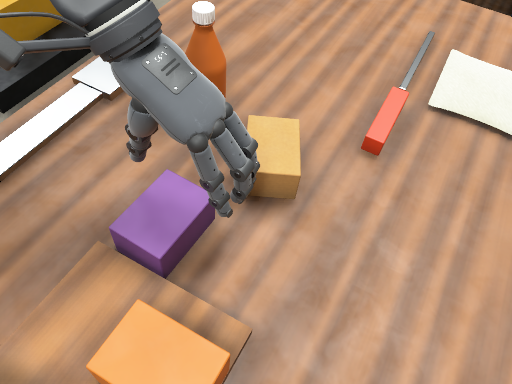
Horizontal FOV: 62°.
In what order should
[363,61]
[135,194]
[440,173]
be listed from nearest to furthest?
[135,194], [440,173], [363,61]

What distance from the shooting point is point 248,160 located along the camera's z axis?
405 millimetres

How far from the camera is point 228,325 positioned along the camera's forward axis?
1.421 feet

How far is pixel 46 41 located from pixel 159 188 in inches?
7.99

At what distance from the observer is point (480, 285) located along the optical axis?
499 mm

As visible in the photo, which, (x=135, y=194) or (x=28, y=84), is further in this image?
(x=28, y=84)

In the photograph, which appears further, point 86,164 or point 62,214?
point 86,164

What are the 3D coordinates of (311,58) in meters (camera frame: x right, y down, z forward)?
(0.097, -0.234, 0.745)

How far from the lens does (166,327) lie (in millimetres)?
377

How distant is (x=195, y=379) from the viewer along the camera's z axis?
0.353 meters

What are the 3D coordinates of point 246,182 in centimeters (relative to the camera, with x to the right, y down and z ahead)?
(-0.9, -0.9, 41.2)

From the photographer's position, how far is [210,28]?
1.772 ft

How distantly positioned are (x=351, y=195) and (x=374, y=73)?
277 millimetres

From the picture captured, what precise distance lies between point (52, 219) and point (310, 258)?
0.312m

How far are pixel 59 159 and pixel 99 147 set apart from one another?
53 mm

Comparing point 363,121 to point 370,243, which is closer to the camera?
point 370,243

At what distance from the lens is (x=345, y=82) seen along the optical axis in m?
0.711

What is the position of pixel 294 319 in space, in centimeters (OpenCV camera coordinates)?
(4.1, 13.7, 45.8)

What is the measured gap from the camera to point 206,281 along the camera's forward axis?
47.7cm

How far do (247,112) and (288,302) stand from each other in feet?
1.005

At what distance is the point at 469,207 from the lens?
569 millimetres

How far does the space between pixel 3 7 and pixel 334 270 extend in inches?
69.79

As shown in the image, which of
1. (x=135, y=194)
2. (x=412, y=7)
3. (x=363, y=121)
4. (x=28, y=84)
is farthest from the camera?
(x=28, y=84)
